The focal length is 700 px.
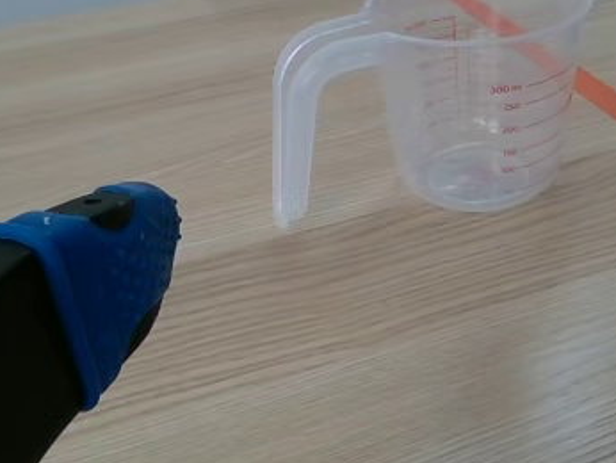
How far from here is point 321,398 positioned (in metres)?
0.240

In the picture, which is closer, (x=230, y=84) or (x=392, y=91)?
(x=392, y=91)

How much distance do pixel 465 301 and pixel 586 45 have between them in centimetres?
26.3

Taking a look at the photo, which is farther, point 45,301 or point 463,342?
point 463,342

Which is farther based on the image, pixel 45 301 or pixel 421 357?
pixel 421 357

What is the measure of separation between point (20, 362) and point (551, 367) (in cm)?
19.2

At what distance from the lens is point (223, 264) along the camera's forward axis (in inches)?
12.12

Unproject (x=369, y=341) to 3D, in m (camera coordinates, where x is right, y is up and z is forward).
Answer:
(0.023, -0.040, 0.257)

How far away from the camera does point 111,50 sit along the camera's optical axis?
539mm

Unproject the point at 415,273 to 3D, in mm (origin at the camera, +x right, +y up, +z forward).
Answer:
(44, -17, 284)

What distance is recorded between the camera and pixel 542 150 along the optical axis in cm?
29.1

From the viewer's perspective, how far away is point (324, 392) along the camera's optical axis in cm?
24.1

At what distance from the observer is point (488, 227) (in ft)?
0.989

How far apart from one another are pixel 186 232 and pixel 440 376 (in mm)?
147

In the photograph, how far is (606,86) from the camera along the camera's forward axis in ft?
1.287

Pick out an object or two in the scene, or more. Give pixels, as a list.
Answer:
- clear beaker [479, 88]

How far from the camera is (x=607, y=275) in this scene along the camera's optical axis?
0.872 ft

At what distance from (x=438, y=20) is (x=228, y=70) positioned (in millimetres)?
195
